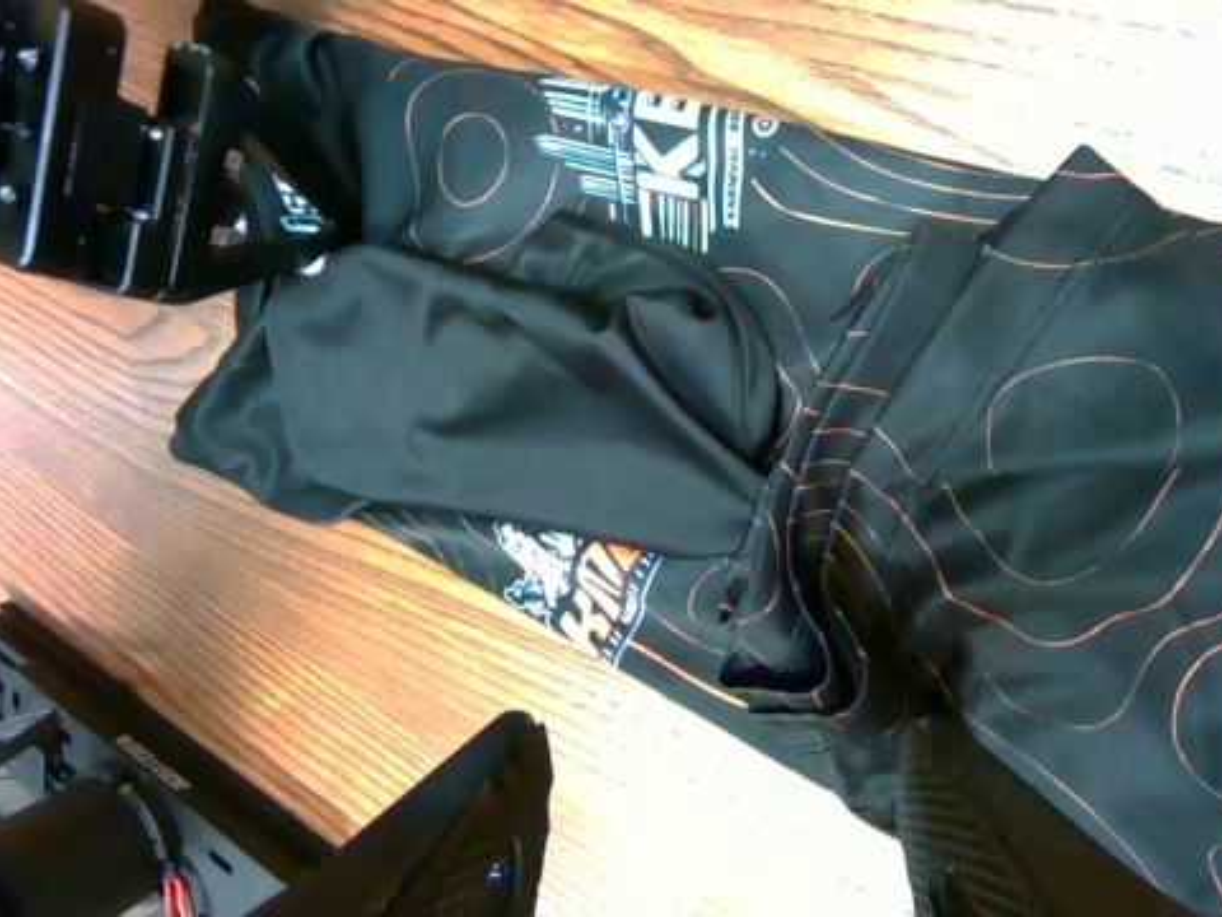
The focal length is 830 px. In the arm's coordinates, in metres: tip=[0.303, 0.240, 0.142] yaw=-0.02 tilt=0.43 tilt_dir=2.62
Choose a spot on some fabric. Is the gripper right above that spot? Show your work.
Fabric: at (1014, 457)
Spot straight below the gripper: (917, 480)
Offset right in the image ≈ 0.024 m
Offset up in the image ≈ 0.008 m
Image right, in the arm's axes = (cos(yaw), sin(yaw)) = (cos(-0.02), sin(-0.02)) = (1.000, -0.020)
Image up, in the arm's axes = (-sin(yaw), cos(yaw)) = (0.020, 1.000)
Move = offset right · image right + offset up · image up = 0.024 · (1.000, -0.020) + 0.008 · (0.020, 1.000) = (0.024, 0.008) m
New position = tip + move = (0.303, 0.240) + (0.024, 0.008) = (0.327, 0.248) m
Length of the move = √(0.024² + 0.008²) = 0.025 m
Lined up (within 0.02 m)? 0.025 ≥ 0.02, so no
